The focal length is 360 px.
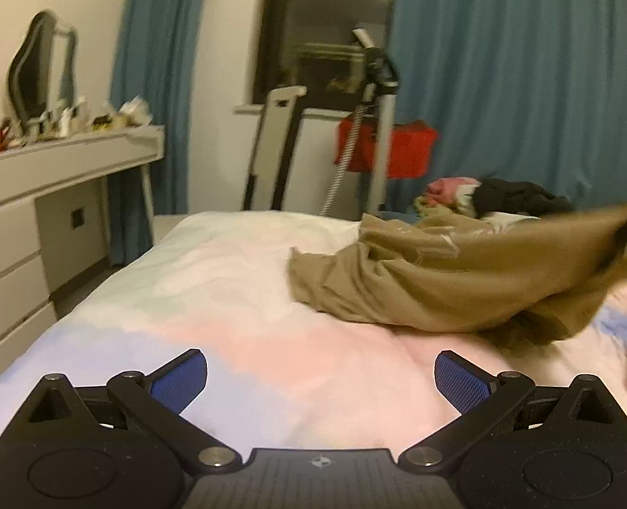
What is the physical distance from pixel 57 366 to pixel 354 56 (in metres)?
1.90

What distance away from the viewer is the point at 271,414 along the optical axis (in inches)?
9.21

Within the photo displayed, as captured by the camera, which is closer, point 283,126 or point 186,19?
point 283,126

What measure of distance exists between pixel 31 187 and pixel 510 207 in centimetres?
168.9

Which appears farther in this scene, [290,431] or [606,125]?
[606,125]

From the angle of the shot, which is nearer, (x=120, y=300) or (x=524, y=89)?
(x=120, y=300)

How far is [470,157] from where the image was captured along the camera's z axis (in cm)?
150.2

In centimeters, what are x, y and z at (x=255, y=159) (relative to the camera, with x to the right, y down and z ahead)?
(-26.1, -42.9, 152.9)

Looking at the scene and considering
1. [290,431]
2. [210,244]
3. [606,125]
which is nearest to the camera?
[290,431]

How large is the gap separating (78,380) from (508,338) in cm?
41.5

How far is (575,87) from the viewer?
46.47 inches

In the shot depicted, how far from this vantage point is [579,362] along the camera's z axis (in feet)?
0.96

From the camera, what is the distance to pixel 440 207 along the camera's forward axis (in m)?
1.40

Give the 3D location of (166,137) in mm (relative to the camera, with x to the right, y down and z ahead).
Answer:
(-820, -655, 1767)

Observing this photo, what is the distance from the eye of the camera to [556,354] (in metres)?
0.30

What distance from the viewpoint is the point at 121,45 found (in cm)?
157.8

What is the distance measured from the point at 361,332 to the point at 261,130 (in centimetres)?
136.3

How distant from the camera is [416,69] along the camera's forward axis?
4.668ft

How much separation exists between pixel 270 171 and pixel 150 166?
91.8 cm

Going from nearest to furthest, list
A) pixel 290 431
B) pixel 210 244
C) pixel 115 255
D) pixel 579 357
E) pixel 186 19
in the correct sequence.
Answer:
1. pixel 290 431
2. pixel 579 357
3. pixel 210 244
4. pixel 186 19
5. pixel 115 255

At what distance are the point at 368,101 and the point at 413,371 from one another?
1.07m

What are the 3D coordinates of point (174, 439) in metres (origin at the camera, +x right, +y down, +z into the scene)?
(-0.030, 0.039, 0.063)

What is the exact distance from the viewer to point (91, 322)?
0.956 ft
